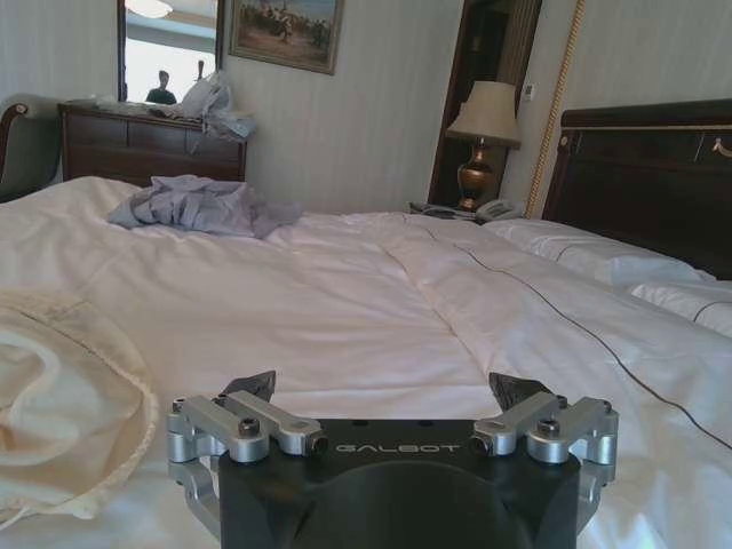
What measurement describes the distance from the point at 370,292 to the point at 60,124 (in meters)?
2.986

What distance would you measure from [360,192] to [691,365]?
11.044 feet

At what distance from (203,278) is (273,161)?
2961 mm

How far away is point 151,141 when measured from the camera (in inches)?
116.62

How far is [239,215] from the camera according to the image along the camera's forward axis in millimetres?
1276

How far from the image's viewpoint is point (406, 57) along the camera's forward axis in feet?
11.736

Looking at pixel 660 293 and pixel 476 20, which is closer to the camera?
pixel 660 293

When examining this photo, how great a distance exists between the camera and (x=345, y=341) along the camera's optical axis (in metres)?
0.670

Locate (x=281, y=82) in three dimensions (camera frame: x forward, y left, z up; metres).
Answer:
(3.454, 0.612, 1.512)

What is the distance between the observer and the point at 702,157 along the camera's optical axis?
146.8 cm

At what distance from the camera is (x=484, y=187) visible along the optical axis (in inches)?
103.17

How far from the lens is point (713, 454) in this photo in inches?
17.87

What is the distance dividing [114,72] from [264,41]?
3.591 ft

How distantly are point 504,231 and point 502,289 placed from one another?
3.612ft

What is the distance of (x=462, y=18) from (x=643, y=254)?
110.88 inches

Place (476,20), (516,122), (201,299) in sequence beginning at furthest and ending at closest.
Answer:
(476,20), (516,122), (201,299)

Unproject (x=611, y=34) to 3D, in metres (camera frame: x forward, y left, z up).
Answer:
(1.976, -1.113, 1.084)

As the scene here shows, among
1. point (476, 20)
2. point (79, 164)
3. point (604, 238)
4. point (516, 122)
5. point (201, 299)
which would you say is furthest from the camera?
point (476, 20)

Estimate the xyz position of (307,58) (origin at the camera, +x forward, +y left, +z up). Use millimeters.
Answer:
(3429, 415, 1687)

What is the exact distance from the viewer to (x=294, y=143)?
11.862 ft

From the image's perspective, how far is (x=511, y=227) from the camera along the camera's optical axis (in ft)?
6.191

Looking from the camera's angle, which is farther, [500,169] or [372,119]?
[372,119]

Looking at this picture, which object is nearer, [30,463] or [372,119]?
[30,463]
